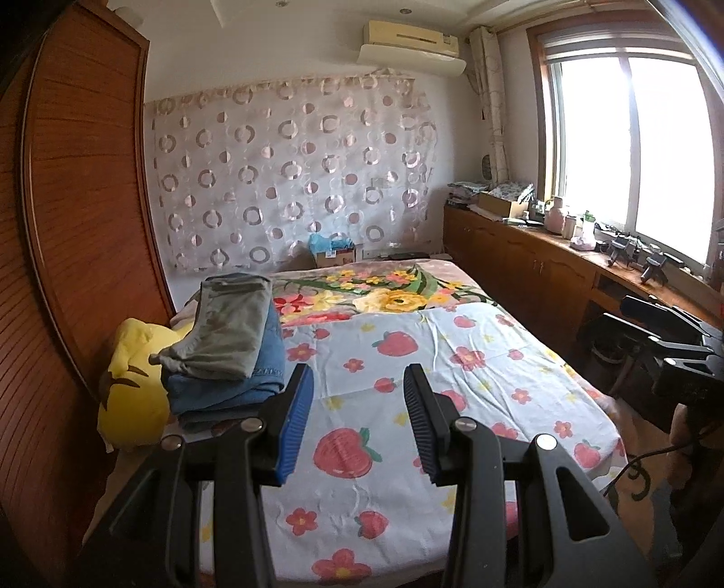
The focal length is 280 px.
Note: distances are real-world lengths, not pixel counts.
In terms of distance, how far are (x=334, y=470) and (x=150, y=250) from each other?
121.8cm

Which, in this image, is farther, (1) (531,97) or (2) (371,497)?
(1) (531,97)

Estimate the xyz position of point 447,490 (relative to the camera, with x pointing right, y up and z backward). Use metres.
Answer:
(0.099, -0.213, -0.249)

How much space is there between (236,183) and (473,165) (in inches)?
78.61

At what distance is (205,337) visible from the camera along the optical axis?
0.36 metres

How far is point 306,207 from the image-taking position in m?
2.01

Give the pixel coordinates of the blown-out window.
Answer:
(629, 140)

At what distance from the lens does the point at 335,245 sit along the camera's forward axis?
6.867 feet

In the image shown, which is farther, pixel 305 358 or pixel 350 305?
pixel 350 305

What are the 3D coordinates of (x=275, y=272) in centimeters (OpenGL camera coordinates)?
(-68.0, 23.2, -215.8)

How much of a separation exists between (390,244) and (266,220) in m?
1.01

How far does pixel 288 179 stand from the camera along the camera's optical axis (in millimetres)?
1876

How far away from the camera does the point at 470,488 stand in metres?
0.05

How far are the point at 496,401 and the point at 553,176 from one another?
6.599ft

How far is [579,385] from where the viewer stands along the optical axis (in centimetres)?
35.9

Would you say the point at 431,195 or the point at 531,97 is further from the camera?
the point at 431,195

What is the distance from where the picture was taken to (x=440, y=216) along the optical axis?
2276 millimetres

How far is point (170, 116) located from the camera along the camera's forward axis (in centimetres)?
136.0
